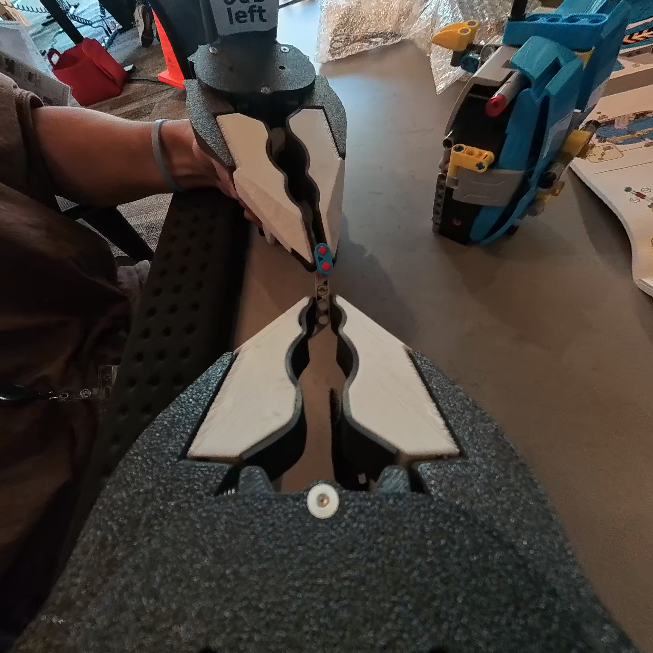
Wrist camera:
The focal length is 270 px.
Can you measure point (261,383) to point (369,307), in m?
0.154
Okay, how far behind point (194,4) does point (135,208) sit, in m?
0.694
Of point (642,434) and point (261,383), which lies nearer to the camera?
point (261,383)
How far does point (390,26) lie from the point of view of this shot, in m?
0.339
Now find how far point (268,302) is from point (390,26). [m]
0.385
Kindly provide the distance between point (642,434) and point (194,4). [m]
1.480
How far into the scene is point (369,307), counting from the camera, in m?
0.222
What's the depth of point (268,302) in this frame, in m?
0.249
